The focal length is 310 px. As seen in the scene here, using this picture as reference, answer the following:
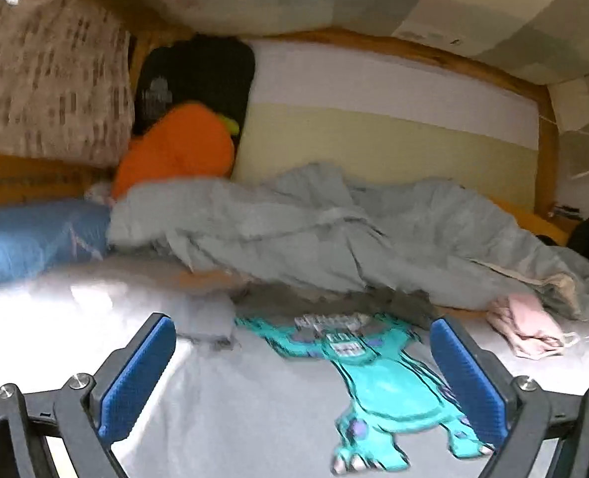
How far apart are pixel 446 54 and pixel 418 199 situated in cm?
70.7

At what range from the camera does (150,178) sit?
3.114 ft

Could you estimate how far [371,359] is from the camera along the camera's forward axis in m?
0.41

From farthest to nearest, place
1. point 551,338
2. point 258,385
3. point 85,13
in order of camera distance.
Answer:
point 85,13, point 551,338, point 258,385

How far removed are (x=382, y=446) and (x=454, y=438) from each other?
0.08 m

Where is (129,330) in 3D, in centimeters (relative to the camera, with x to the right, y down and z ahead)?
(-24.1, 13.5, 38.6)

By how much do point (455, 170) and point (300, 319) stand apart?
1.04 meters

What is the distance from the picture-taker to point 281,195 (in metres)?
1.02

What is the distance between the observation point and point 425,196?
39.44 inches

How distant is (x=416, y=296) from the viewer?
0.64 meters

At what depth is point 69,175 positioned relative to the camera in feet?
2.82

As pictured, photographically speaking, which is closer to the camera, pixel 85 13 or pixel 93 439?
pixel 93 439

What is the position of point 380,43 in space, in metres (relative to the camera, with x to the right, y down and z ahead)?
(0.358, -0.815, 1.053)

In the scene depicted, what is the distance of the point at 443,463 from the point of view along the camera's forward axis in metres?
0.21

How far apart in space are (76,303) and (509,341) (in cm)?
77.5

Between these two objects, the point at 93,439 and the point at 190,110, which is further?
the point at 190,110

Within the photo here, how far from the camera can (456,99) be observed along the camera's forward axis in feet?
3.70

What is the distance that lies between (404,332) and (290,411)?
0.956 ft

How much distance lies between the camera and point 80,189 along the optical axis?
943mm

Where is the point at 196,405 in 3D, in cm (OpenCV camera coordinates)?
(-10.1, 17.1, 27.0)

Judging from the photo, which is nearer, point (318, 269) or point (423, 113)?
point (318, 269)

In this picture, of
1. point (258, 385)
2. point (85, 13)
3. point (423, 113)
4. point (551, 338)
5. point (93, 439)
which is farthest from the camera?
point (423, 113)

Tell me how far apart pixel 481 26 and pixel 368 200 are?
0.75 metres
